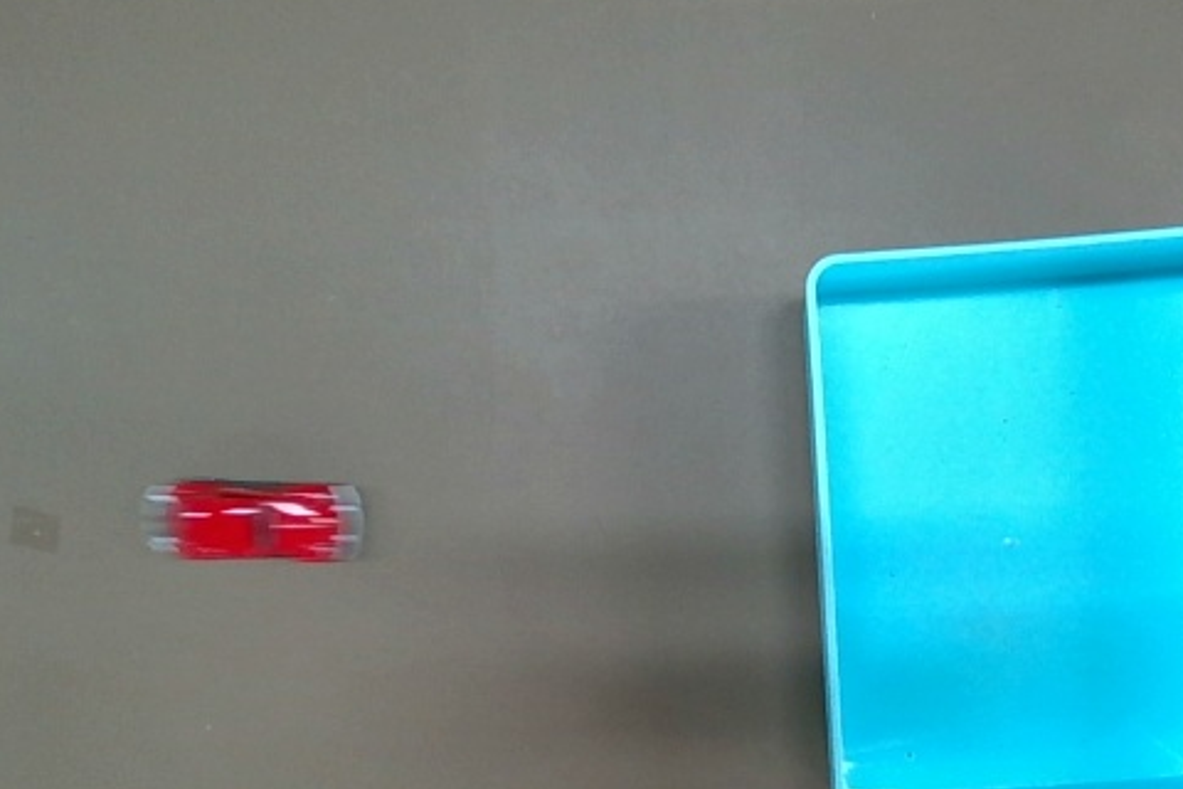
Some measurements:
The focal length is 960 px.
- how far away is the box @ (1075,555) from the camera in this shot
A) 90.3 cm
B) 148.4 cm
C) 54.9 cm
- C) 54.9 cm
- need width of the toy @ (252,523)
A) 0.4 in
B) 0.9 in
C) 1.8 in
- C) 1.8 in
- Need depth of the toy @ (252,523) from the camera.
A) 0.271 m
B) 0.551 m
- B) 0.551 m
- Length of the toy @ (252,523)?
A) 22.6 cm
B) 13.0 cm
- B) 13.0 cm
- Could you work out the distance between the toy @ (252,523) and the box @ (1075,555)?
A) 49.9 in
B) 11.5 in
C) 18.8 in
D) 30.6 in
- C) 18.8 in
